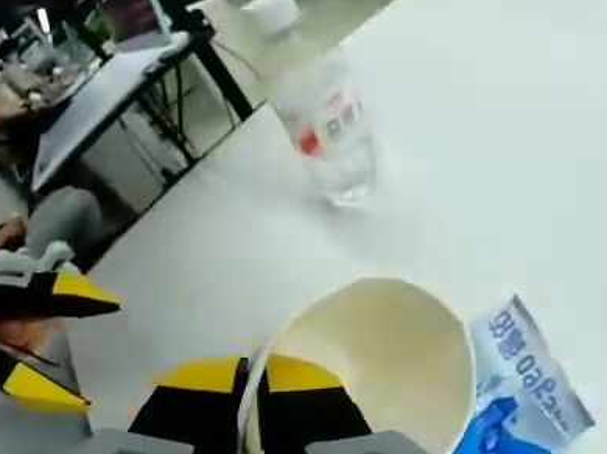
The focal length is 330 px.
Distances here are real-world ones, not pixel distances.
Going straight from the point at (185, 269) to the point at (435, 391) covers 0.259 m.
From the lens, the point at (185, 269) is about 0.311 m away.
A string stretched from the point at (483, 62) to the point at (354, 220) would measure 0.268 m.
